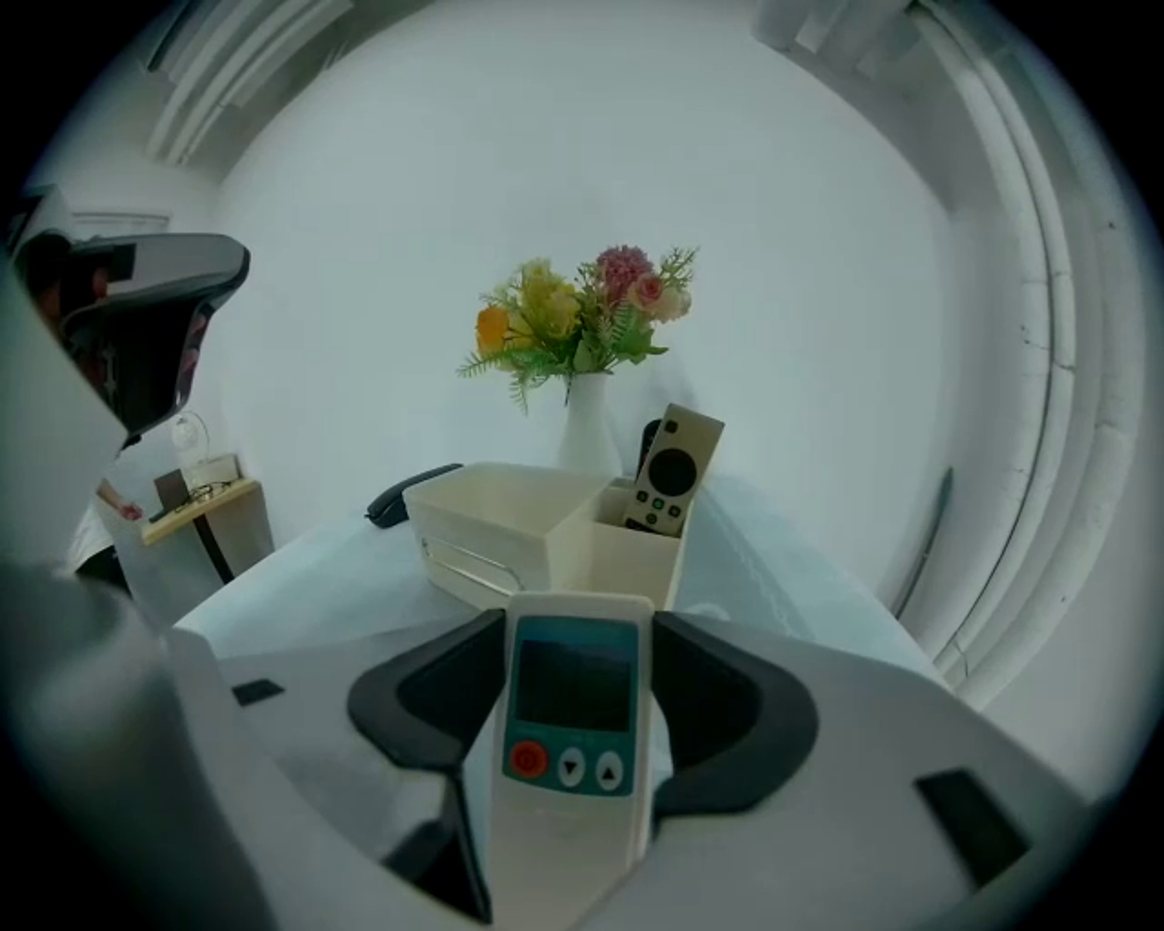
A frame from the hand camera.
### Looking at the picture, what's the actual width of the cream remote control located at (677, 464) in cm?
4.1 centimeters

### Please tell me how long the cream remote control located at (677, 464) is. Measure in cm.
9.1 centimeters

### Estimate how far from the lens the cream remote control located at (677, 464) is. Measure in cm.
18.6 centimeters

